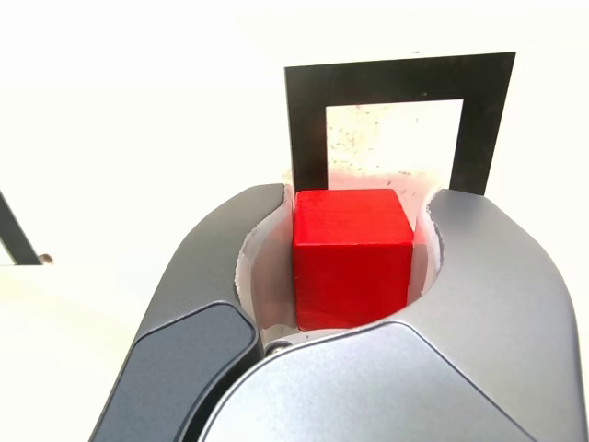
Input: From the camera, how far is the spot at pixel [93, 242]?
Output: 0.220m.
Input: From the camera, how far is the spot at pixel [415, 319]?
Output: 0.063m.
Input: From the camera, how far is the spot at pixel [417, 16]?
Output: 0.144m.
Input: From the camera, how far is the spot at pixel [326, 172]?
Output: 0.183m.
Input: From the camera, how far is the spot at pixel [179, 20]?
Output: 0.152m.
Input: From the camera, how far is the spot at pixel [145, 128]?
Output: 0.179m.
